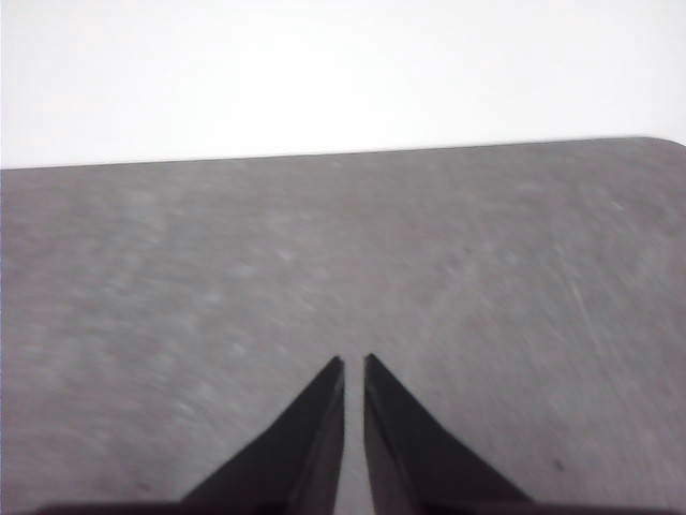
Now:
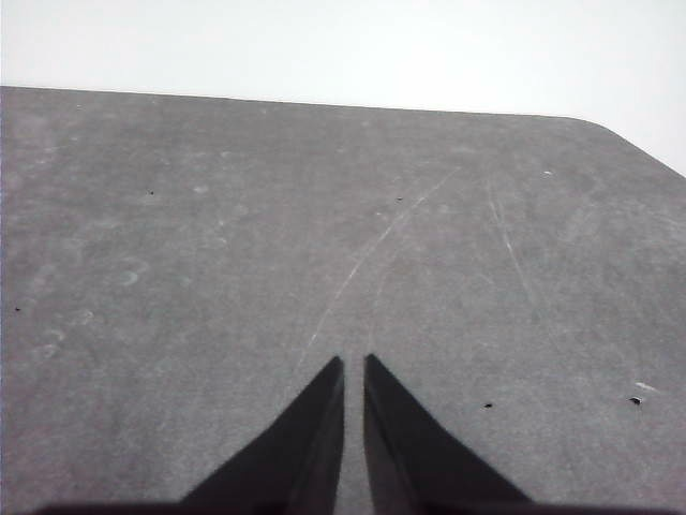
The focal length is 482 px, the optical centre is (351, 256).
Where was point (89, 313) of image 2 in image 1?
[207, 384]
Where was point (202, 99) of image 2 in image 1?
[280, 158]
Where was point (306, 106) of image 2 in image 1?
[373, 154]
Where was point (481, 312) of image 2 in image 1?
[549, 370]
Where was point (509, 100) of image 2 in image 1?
[575, 127]
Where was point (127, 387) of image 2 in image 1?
hidden
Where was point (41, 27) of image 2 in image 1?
[142, 111]
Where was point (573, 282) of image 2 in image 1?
[644, 332]
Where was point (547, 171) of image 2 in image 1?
[616, 204]
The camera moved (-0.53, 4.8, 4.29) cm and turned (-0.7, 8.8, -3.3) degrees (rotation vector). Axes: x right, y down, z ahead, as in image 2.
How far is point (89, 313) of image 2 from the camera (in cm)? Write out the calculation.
Same point in image 1: (207, 384)
Lens distortion: small
Corrected for the turn = (207, 384) rotated by (0.7, -8.8, 3.3) degrees = (115, 374)
Parallax in y = 374 − 313 = 61 px
Pixels from centre = 374 − 256 = 118 px
Depth = (focal length × move down − pixels from centre × move ahead) ÷ parallax = (482 × 4.8 − 118 × 4.29) ÷ 61 = (2313.6 − 506.22) ÷ 61 = 1807.38 ÷ 61 = 29.6 cm
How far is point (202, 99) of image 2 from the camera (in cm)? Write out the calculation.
Same point in image 1: (280, 158)
Lens distortion: small
Corrected for the turn = (280, 158) rotated by (0.7, -8.8, 3.3) degrees = (208, 142)
Parallax in y = 142 − 99 = 43 px
Pixels from centre = 142 − 256 = -114 px
Depth = (focal length × move down − pixels from centre × move ahead) ÷ parallax = (482 × 4.8 − (-114) × 4.29) ÷ 43 = (2313.6 − (-489.06)) ÷ 43 = 2802.66 ÷ 43 = 65.2 cm
